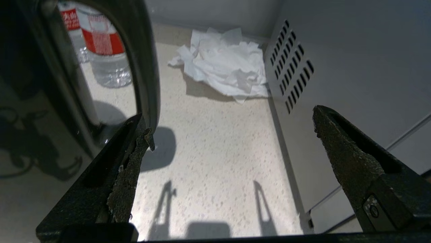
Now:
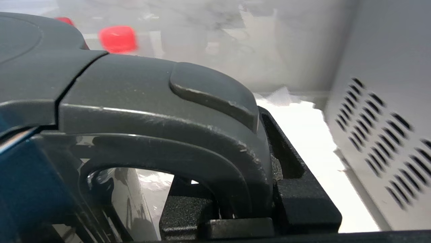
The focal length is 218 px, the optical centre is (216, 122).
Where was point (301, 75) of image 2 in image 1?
[254, 20]
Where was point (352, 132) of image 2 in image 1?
[276, 65]
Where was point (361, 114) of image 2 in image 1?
[283, 49]
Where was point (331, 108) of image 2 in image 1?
[269, 49]
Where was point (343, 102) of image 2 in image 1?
[277, 42]
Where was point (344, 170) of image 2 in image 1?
[267, 98]
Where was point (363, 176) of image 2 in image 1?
[276, 97]
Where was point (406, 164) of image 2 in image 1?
[297, 80]
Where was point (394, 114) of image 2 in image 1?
[298, 45]
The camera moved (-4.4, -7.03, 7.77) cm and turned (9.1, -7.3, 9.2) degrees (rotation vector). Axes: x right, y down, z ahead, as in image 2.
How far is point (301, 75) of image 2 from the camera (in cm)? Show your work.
Same point in image 1: (254, 20)
Lens distortion: small
Corrected for the turn = (254, 20) rotated by (-9.1, 7.3, -9.2) degrees = (266, 51)
Parallax in x = 266 − 301 = -35 px
Pixels from centre = 266 − 216 = 50 px
Depth = (focal length × move right − pixels from centre × move ahead) / parallax = (218 × (-4.4) − 50 × 7.77) / (-35) = (-959.2 − 388.5) / (-35) = -1347.7 / (-35) = 38.5 cm
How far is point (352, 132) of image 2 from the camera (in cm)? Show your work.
Same point in image 1: (276, 65)
Lens distortion: small
Corrected for the turn = (276, 65) rotated by (-9.1, 7.3, -9.2) degrees = (297, 88)
Parallax in x = 297 − 352 = -55 px
Pixels from centre = 297 − 216 = 81 px
Depth = (focal length × move right − pixels from centre × move ahead) / parallax = (218 × (-4.4) − 81 × 7.77) / (-55) = (-959.2 − 629.37) / (-55) = -1588.57 / (-55) = 28.9 cm
